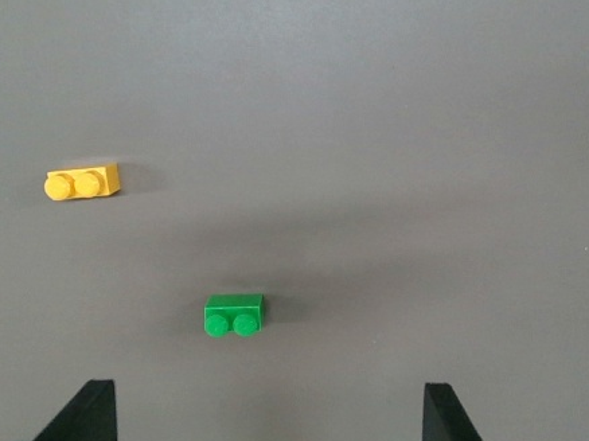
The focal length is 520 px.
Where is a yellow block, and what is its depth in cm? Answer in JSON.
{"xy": [96, 180], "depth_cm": 53.8}
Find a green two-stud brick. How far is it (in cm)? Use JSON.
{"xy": [237, 312], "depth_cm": 57.6}
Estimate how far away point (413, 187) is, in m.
0.596
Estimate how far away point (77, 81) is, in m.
0.567
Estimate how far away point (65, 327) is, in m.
0.623
